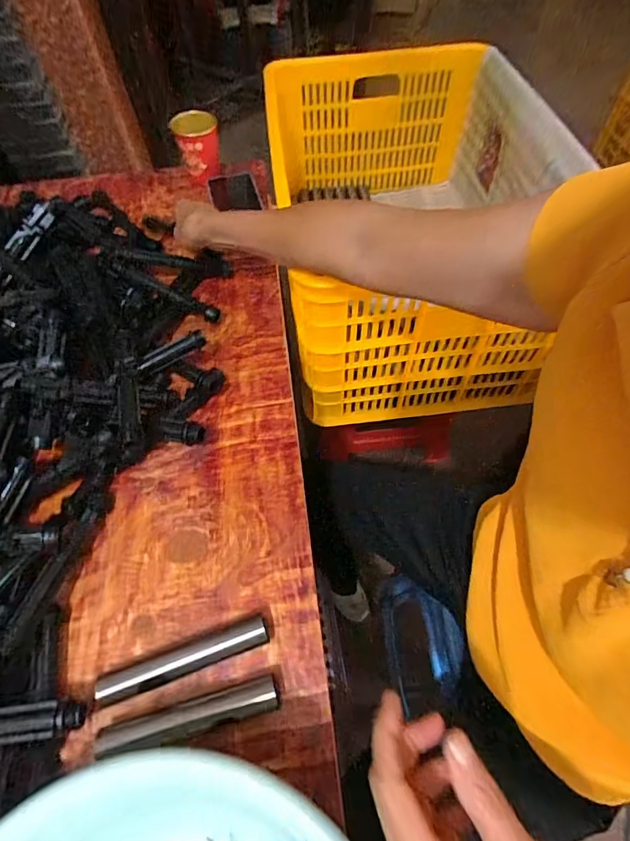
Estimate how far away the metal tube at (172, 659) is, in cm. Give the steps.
Edge pixels: (93, 696), (268, 627)
True size ≈ 15.7 cm
Size in pixels = √((268 - 93)² + (696 - 627)²) = 188 px
Focal length ≈ 430 px
Depth = focal length · true size / size in pixels = 430 · 15.7 / 188 = 35.9 cm
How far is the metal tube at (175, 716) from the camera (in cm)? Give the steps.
Edge pixels: (94, 750), (278, 690)
True size ≈ 15.2 cm
Size in pixels = √((278 - 94)² + (750 - 690)²) = 194 px
Depth = focal length · true size / size in pixels = 430 · 15.2 / 194 = 33.7 cm
